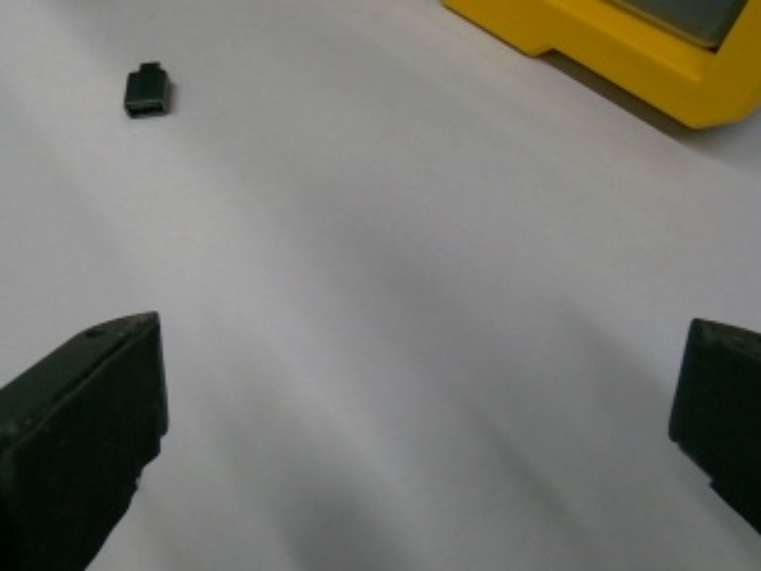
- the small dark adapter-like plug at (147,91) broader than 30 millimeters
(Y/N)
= N.
